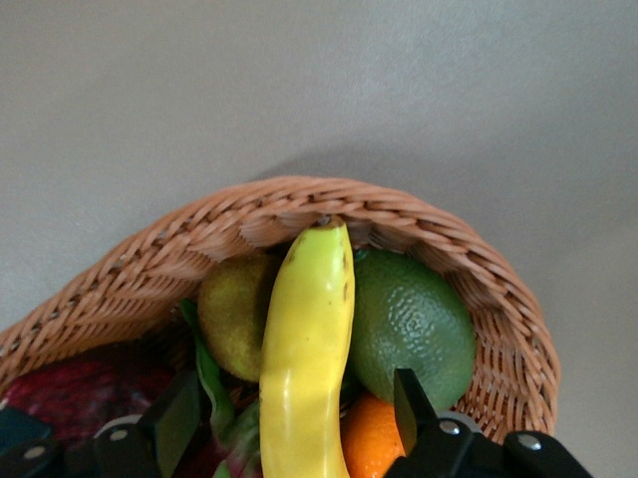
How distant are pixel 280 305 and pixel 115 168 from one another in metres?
0.14

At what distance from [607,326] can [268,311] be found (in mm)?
231

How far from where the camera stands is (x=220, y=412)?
197 mm

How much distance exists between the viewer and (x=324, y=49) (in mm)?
213

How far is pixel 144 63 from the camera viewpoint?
21.2cm

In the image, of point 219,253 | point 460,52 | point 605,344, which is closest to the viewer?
point 219,253

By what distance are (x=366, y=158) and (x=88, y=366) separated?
17.4 cm

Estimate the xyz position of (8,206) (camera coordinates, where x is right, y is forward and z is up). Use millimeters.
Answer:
(-185, 226, 20)

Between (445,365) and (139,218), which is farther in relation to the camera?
(139,218)

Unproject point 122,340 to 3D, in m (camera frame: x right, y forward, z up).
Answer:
(-0.111, 0.214, -0.056)

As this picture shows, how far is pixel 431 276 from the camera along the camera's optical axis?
17.9 cm

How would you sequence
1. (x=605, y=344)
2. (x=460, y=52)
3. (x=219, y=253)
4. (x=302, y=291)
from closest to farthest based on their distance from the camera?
(x=302, y=291) → (x=219, y=253) → (x=460, y=52) → (x=605, y=344)

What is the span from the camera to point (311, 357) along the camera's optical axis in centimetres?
15.2

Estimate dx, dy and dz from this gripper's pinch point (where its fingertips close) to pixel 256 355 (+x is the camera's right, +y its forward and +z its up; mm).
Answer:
(-20, 20, 5)

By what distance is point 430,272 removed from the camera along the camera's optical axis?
18.0cm

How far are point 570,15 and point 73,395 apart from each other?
0.31 metres

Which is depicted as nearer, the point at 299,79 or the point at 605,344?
the point at 299,79

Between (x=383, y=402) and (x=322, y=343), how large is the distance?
0.204 ft

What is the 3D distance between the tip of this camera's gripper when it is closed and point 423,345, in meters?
0.06

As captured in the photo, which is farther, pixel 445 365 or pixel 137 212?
pixel 137 212

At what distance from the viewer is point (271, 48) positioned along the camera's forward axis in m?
0.21

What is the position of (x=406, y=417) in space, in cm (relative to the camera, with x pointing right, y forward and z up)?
(2.9, 12.9, -6.0)

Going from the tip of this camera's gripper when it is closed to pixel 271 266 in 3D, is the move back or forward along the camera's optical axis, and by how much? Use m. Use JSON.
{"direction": "forward", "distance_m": 0.026}

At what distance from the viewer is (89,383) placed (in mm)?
160

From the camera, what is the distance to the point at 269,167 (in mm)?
226

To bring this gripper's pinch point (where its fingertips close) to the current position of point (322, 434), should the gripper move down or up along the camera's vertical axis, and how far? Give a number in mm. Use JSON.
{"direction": "down", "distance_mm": 21}

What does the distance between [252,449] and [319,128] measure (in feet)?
0.57
